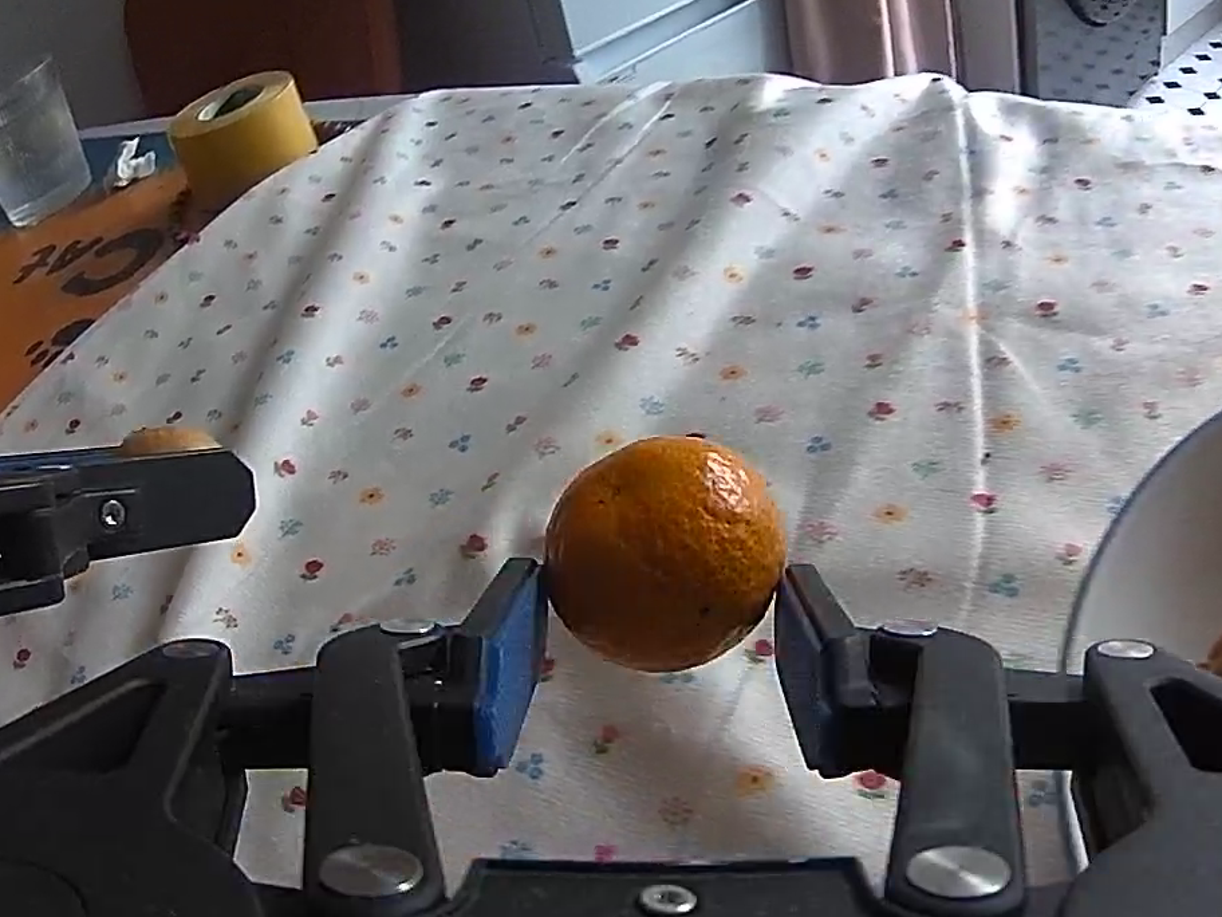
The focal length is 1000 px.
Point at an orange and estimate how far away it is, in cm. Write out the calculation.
Position in the image: (663, 538)
Endpoints: (557, 612), (769, 497)
Span in the image = sqrt((769 - 557)^2 + (612 - 497)^2) = 241 px
Real span ≈ 3.3 cm
Depth = focal length * real span / span in the image = 1000 * 3.3 / 241 = 13.7 cm
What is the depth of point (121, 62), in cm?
115.6
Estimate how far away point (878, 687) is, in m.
0.095
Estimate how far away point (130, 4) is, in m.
1.127
